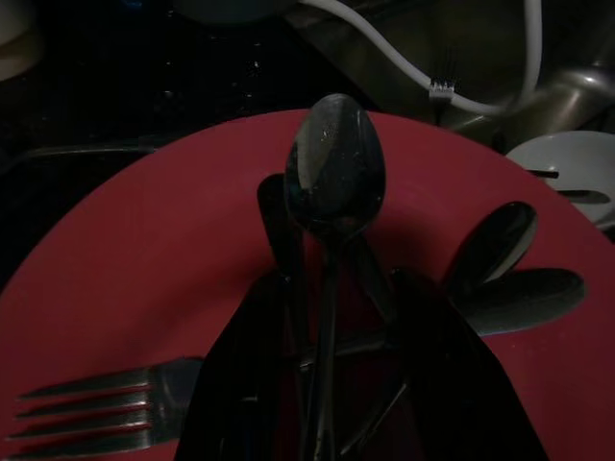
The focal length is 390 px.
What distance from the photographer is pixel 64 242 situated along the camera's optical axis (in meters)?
0.133

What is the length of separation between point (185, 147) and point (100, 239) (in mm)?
45

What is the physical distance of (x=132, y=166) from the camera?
5.69 inches

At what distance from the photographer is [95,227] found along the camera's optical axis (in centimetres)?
13.8

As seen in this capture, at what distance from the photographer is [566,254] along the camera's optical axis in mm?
130

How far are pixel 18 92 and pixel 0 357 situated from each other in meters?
0.196

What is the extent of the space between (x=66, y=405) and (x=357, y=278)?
0.318ft

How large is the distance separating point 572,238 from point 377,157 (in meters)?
0.073

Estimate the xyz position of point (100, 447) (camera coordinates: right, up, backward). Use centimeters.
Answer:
(-5.9, -6.1, -11.0)

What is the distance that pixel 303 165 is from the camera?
0.118 metres

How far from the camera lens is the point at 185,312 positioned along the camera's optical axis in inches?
5.58

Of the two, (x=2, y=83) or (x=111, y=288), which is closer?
(x=111, y=288)

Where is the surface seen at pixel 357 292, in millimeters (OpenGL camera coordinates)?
(16, -21, -133)

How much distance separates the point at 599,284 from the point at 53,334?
0.573ft

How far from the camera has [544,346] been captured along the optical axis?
12.4cm

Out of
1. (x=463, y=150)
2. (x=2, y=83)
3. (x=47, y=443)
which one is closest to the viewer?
(x=47, y=443)

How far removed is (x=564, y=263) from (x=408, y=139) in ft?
0.224

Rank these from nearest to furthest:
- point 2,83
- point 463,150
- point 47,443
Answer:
point 47,443
point 463,150
point 2,83

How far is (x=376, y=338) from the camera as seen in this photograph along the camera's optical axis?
0.119 meters

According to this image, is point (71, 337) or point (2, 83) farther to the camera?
point (2, 83)

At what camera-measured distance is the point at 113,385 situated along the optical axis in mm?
121

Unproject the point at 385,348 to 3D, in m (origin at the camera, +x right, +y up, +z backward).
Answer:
(0.022, -0.035, -0.117)

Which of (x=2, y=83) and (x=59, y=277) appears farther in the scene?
(x=2, y=83)
